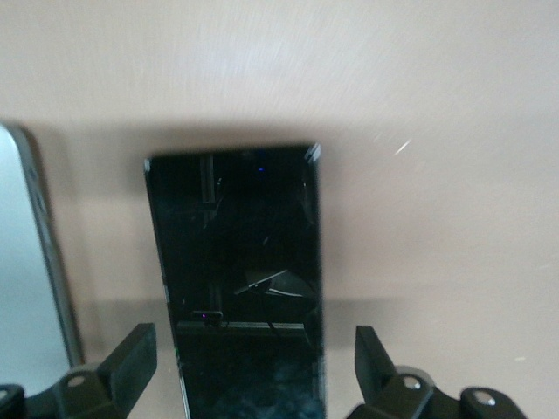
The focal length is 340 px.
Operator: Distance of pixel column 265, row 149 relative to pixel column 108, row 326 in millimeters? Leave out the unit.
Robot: 121
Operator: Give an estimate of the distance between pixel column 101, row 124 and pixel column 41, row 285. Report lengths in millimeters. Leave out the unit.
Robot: 82
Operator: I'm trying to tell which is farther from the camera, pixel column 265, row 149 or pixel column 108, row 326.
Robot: pixel column 108, row 326
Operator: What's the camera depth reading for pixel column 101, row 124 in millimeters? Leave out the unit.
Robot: 142
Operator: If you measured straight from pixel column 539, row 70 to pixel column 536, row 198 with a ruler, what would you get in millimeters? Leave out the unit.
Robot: 57
